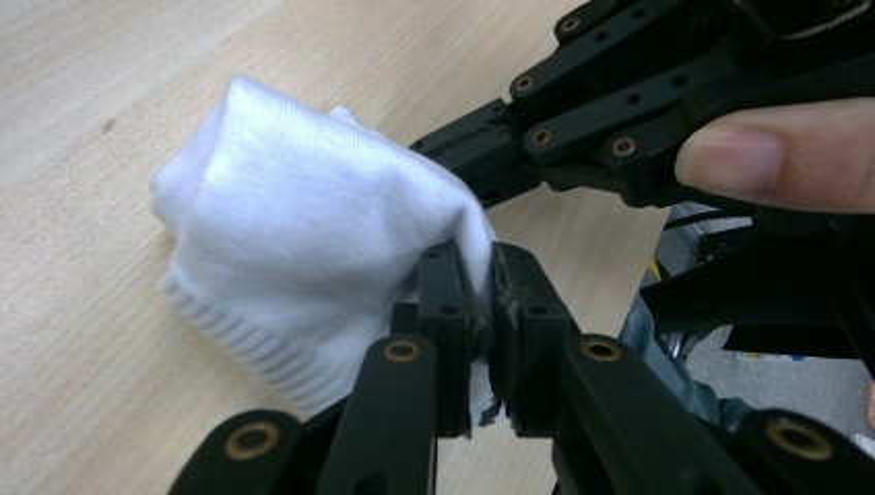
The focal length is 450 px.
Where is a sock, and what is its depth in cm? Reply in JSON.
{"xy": [310, 234], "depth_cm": 8.2}
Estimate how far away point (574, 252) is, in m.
0.204
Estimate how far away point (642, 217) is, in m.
0.234
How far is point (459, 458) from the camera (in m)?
0.157
